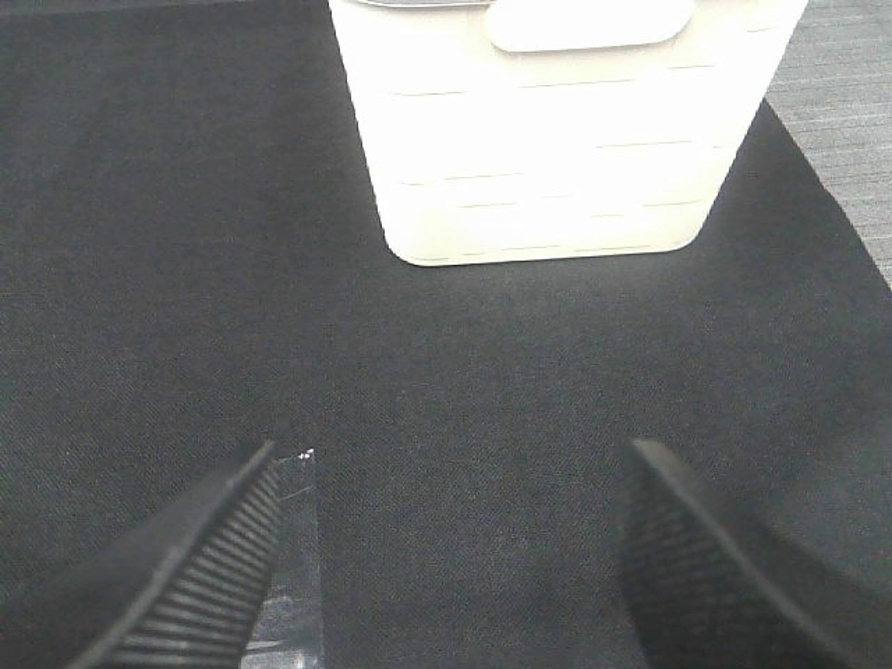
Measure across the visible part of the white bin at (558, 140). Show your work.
True size ≈ 20.8 cm
Edges: (360, 133), (746, 133)
Size in the image = 746 - 360 = 386 px
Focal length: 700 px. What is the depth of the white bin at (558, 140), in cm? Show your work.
Depth = focal length × true size / size in the image = 700 × 20.8 / 386 = 37.7 cm
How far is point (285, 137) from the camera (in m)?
0.546
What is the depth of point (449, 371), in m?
0.408
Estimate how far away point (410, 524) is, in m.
0.352
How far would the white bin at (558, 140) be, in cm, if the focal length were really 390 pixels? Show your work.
Depth = focal length × true size / size in the image = 390 × 20.8 / 386 = 21.0 cm
